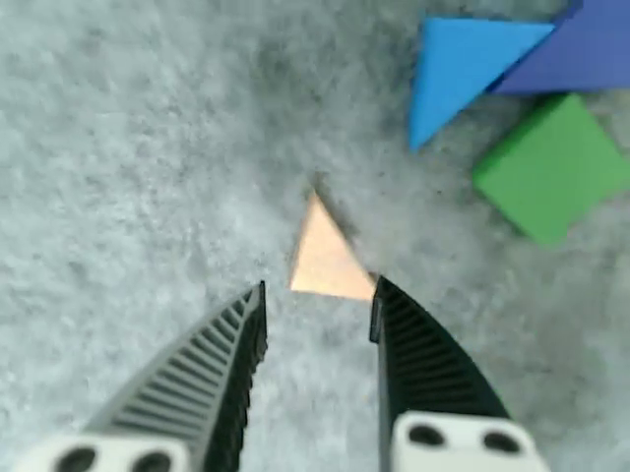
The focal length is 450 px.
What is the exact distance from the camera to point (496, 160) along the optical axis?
0.130 metres

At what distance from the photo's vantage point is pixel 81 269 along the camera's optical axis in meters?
0.146

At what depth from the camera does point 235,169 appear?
13.4cm

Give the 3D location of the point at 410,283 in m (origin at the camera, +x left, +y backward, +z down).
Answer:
(-0.037, -0.157, 0.019)

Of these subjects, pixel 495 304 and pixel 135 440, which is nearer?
pixel 135 440

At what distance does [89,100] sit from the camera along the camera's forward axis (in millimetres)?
120

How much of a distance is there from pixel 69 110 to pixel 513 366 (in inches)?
7.09

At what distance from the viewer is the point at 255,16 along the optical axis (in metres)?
0.117

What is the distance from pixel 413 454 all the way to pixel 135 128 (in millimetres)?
107

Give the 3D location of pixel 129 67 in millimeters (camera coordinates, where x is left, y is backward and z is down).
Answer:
(46, -119, -43)

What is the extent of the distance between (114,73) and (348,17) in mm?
64

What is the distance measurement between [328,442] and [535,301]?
10.4cm

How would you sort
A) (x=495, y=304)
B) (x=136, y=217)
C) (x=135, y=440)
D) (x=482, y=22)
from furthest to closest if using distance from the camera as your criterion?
1. (x=495, y=304)
2. (x=136, y=217)
3. (x=482, y=22)
4. (x=135, y=440)

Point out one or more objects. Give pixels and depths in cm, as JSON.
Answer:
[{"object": "light blue triangle", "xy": [458, 70], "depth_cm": 11.8}, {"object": "grey carpeted table", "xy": [128, 148], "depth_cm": 12.8}, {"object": "green wooden square", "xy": [551, 167], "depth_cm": 13.1}, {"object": "small tan wooden triangle", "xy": [325, 261], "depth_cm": 14.7}]

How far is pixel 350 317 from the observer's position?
163 millimetres

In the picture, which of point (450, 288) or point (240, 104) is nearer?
point (240, 104)

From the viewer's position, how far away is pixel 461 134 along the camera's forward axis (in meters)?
0.134

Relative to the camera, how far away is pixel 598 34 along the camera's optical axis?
12.0cm
